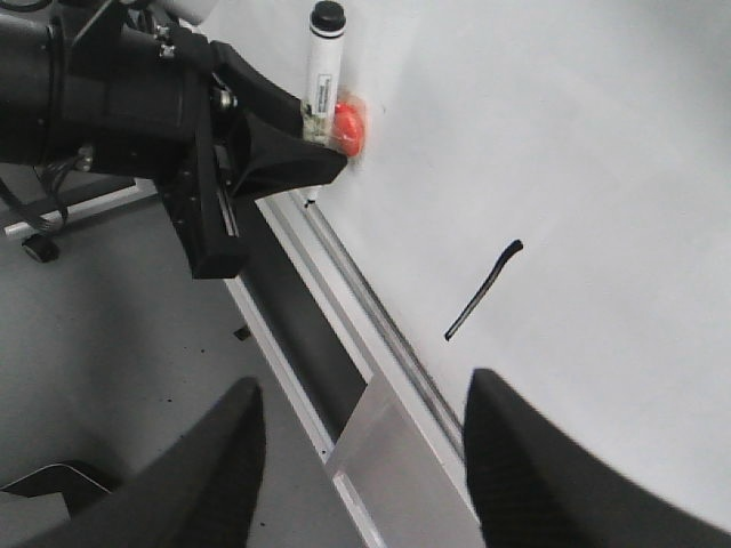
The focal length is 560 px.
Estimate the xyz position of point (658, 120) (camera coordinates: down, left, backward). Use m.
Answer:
(-0.038, -0.078, -0.152)

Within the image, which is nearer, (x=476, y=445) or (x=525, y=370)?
(x=476, y=445)

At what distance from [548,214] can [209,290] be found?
3.885 feet

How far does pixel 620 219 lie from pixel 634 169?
17mm

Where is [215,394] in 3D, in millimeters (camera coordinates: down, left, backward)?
(279, 326, -1182)

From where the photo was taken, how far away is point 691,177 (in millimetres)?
150

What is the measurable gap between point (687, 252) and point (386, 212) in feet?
0.543

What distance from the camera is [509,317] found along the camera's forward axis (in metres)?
0.243

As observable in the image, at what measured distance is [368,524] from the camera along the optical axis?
66.2cm

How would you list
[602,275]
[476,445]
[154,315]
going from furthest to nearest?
1. [154,315]
2. [602,275]
3. [476,445]

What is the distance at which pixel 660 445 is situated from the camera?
197 millimetres

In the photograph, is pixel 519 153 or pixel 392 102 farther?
pixel 392 102

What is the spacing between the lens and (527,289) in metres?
0.225

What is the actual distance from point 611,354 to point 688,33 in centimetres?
10.9

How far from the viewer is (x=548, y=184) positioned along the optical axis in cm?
19.3

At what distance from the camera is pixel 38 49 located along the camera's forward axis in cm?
20.0

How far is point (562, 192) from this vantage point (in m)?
0.190

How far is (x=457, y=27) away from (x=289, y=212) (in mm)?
263

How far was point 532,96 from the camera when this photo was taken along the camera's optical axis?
7.28 inches

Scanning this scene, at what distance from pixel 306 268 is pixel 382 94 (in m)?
0.242

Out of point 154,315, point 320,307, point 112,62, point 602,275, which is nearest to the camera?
point 602,275

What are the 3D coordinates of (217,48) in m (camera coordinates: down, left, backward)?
(-0.096, 0.068, -0.252)

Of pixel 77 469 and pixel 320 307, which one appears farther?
pixel 77 469
